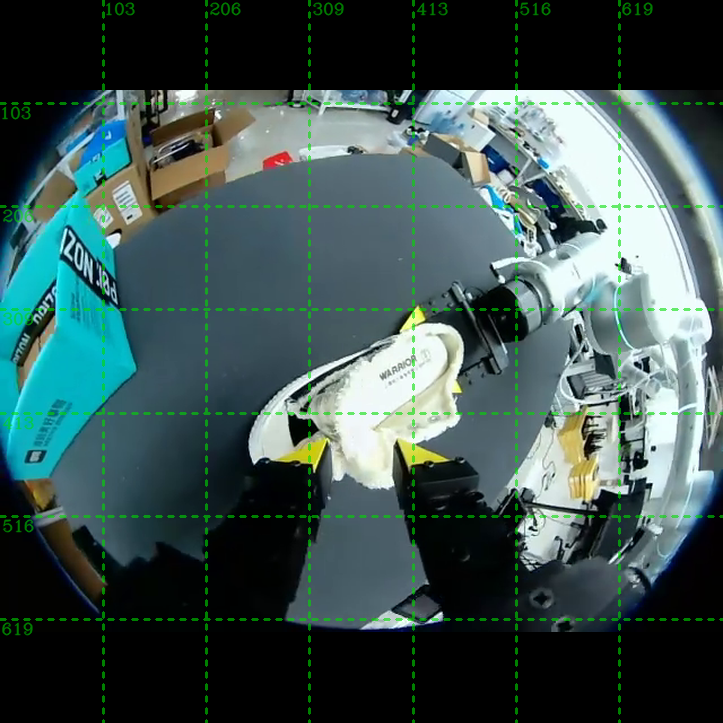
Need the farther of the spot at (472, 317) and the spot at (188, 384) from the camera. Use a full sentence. As for the spot at (472, 317) and the spot at (188, 384), the farther away is the spot at (472, 317).
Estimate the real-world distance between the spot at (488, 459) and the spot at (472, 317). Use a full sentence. The Euclidean distance from the spot at (488, 459) to the spot at (472, 317) measures 22.0 centimetres.
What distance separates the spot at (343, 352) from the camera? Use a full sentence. From where the picture was taken, the spot at (343, 352) is about 27.5 centimetres away.
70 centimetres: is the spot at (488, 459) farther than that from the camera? no
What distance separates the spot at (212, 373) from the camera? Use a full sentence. From where the picture was taken, the spot at (212, 373) is about 22.1 centimetres away.
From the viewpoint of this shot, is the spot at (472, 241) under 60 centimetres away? yes
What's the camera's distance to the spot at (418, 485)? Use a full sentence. The z-distance from the camera to the spot at (418, 485) is 7.9 centimetres.
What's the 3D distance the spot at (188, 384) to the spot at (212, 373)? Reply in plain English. Straight-line distance, the spot at (188, 384) to the spot at (212, 373): 3.3 centimetres.
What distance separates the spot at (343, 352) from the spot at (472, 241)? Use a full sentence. As the crow flies, the spot at (343, 352) to the spot at (472, 241) is 37.2 centimetres.
